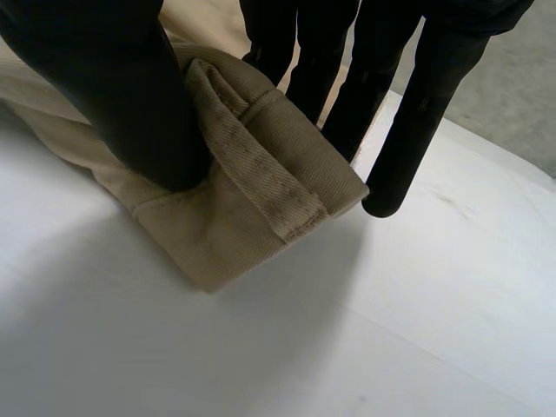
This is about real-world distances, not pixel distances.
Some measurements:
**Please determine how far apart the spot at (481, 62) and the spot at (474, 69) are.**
roughly 1.3 centimetres

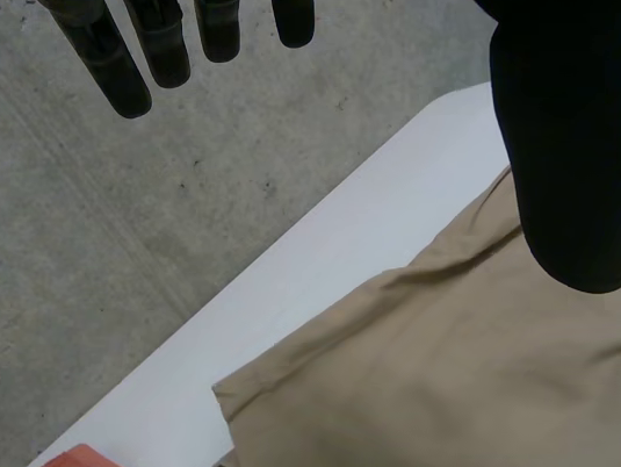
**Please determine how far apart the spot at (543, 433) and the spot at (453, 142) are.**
roughly 48.6 centimetres

